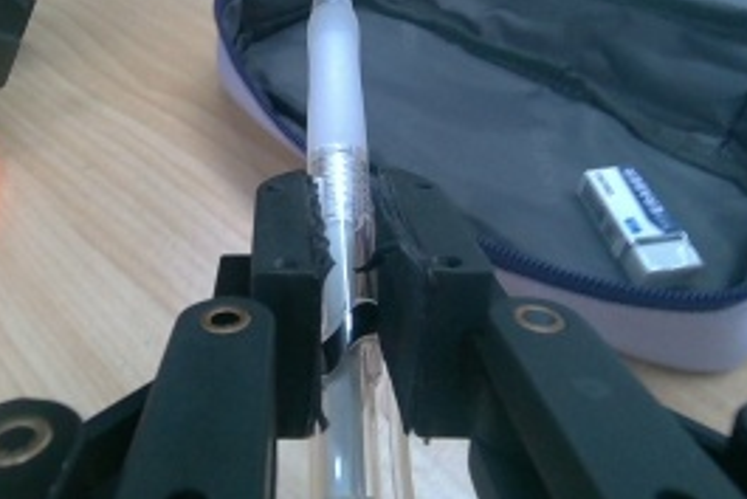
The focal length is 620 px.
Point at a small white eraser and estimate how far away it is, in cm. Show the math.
Pixel: (641, 221)
Endpoints: (591, 171), (676, 279)
Apparent size = √((676 - 591)² + (279 - 171)²) = 137 px
Actual size ≈ 4.3 cm
Depth = focal length · actual size / apparent size = 620 · 4.3 / 137 = 19.5 cm
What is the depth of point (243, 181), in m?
0.238
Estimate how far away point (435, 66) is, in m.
0.265
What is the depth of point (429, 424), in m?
0.078
